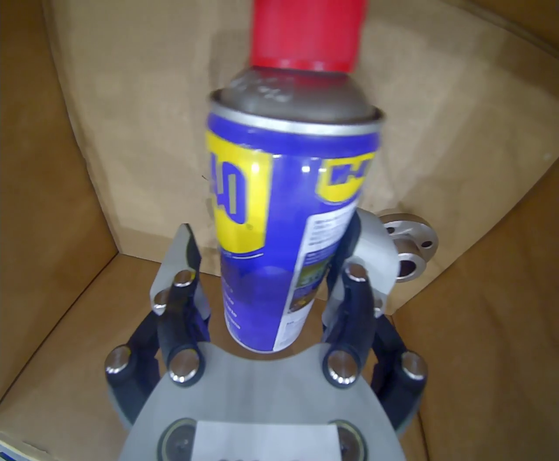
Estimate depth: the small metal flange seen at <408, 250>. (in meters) around 0.125 meters
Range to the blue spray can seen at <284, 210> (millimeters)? around 64 millimeters
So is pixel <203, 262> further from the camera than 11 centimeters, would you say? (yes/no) yes
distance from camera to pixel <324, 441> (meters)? around 0.043 meters
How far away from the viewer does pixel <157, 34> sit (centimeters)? around 8.9 centimeters
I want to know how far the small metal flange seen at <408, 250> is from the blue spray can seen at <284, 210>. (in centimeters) around 10.5 centimeters
